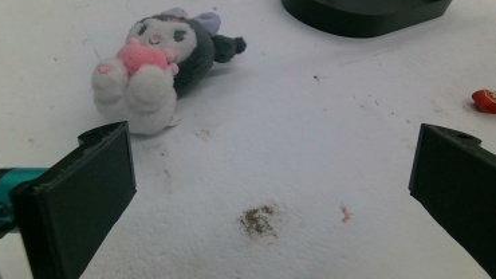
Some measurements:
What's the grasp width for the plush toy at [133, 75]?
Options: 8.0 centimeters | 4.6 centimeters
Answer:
4.6 centimeters
